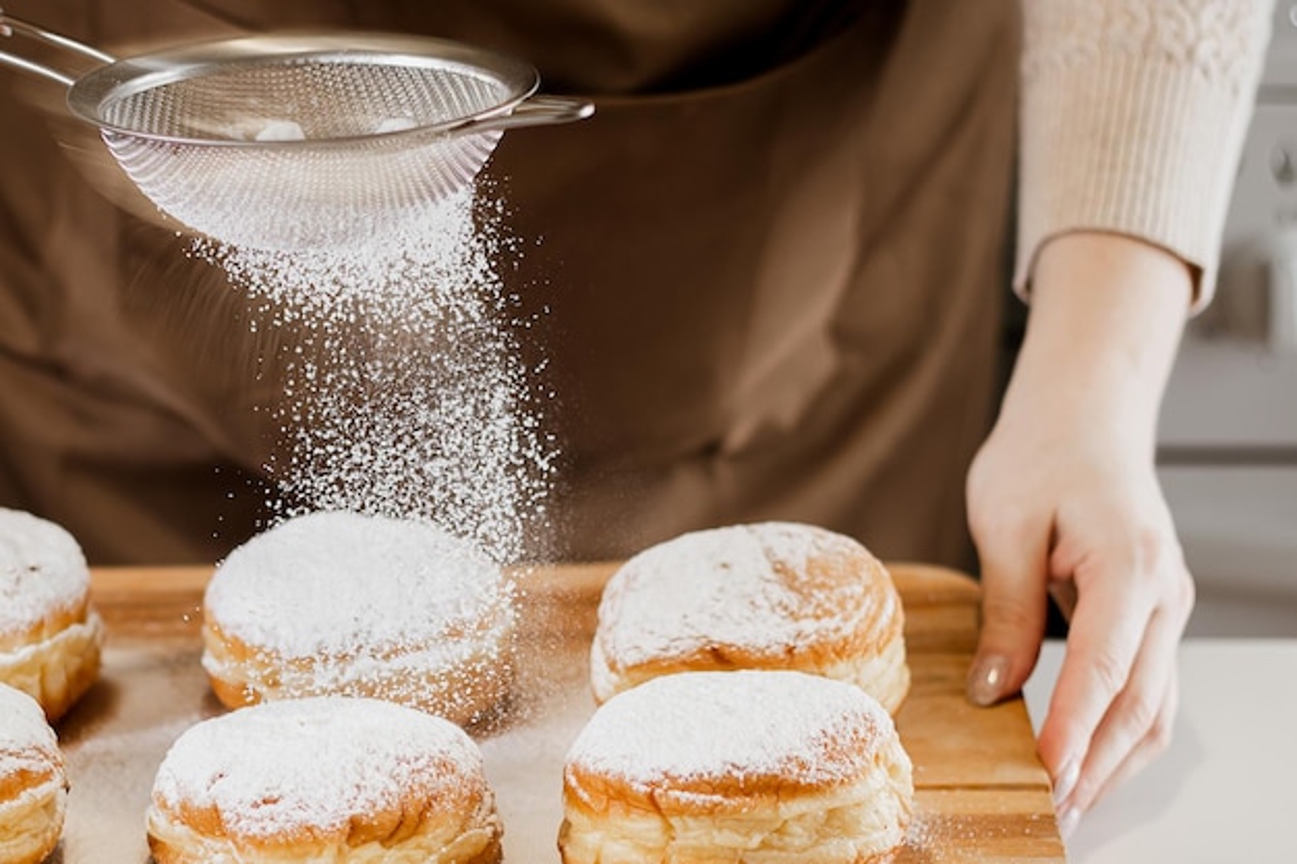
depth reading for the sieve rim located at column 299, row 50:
698 mm
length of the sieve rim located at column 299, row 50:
126 mm
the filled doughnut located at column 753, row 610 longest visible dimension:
92 mm
